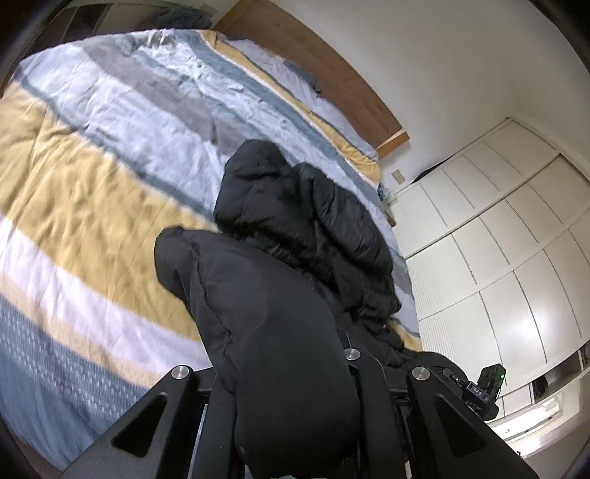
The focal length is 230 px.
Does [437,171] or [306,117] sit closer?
[306,117]

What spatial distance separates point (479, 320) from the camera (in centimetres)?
108.5

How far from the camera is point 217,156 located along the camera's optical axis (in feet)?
1.359

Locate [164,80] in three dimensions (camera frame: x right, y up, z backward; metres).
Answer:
(-0.354, 0.447, -0.387)

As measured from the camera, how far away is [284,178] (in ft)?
1.287

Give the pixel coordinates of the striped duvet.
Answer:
[92, 165]

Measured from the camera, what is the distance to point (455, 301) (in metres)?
1.294

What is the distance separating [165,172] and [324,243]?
288 millimetres

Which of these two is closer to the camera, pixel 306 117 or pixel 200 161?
pixel 200 161

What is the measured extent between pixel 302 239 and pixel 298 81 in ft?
4.769

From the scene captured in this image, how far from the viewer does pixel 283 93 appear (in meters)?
1.144

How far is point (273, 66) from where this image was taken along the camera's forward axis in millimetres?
1114

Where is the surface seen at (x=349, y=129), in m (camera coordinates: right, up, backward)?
(0.364, 0.895, -1.481)

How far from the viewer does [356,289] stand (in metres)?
0.380

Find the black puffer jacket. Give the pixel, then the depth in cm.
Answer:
[295, 228], 33.4 cm

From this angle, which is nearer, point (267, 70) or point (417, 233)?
point (267, 70)

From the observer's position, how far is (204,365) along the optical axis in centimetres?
21.7

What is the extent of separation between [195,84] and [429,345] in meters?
1.857

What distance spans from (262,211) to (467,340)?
4.965ft

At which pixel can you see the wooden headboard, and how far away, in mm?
(332,62), 1273 mm
